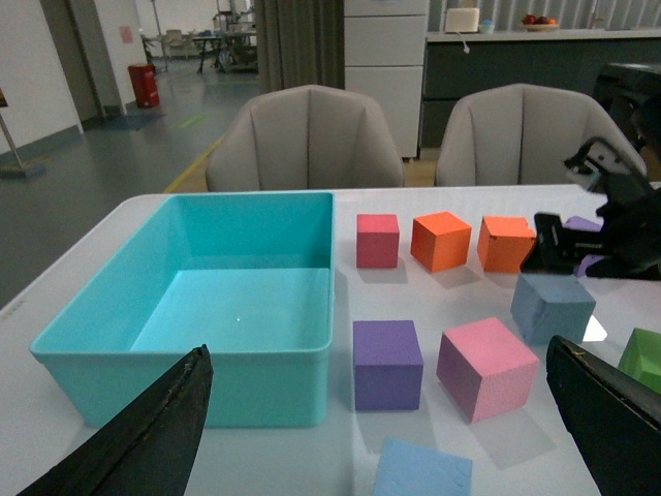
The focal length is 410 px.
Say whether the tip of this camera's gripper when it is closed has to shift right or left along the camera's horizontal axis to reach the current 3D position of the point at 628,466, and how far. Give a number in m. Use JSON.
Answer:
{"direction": "right", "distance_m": 0.046}

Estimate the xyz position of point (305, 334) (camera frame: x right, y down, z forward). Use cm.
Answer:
(-2.9, 9.3, 47.6)

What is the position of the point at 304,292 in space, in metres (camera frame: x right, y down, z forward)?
(-0.035, 0.052, 0.548)

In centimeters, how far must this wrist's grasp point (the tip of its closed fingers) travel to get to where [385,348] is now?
26.8

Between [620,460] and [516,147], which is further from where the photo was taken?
[516,147]

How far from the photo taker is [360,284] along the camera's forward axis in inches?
22.24

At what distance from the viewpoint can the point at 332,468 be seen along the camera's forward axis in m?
0.334

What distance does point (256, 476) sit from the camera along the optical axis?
33.0cm

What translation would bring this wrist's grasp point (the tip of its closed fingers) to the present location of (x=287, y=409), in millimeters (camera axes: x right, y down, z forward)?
(-45, 110, 245)

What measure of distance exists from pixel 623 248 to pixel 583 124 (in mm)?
834

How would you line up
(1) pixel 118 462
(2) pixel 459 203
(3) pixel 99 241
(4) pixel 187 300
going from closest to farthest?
(1) pixel 118 462 < (4) pixel 187 300 < (3) pixel 99 241 < (2) pixel 459 203

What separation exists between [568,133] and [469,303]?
769 mm

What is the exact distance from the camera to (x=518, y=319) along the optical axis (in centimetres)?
47.7

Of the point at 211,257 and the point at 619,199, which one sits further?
the point at 211,257

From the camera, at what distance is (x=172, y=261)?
57.2cm

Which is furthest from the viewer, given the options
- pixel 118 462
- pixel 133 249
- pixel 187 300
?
pixel 187 300

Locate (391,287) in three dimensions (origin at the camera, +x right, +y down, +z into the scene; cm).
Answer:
(8.3, 4.6, 55.6)

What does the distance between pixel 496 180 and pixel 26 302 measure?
1.019 metres

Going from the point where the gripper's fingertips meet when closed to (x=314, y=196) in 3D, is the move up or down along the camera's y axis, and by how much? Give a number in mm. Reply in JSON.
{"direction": "up", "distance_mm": 101}

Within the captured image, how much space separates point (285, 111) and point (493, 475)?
93.2 cm

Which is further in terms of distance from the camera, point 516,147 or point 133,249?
point 516,147

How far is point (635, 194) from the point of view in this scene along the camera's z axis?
363 mm

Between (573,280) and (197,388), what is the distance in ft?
1.502

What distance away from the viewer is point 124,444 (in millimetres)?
68

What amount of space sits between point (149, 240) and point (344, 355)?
27.8cm

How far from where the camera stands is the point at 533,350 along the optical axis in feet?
1.453

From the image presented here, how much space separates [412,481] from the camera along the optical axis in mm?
262
